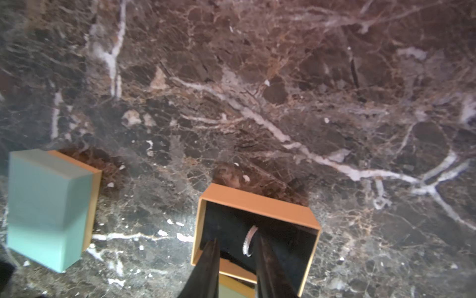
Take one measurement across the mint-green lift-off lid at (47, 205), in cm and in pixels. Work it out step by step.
Actual span ≈ 8.3 cm
Opposite edges: (43, 264), (52, 155)
Apparent span = √((52 − 43)² + (264 − 155)²) = 109 px
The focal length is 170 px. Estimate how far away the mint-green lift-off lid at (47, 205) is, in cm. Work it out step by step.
Depth = focal length × actual span / apparent span = 170 × 8.3 / 109 = 12.9 cm
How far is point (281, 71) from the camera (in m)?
0.11
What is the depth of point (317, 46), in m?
0.11
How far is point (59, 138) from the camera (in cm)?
14.5
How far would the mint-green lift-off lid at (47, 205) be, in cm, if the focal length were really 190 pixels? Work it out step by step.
Depth = focal length × actual span / apparent span = 190 × 8.3 / 109 = 14.5 cm
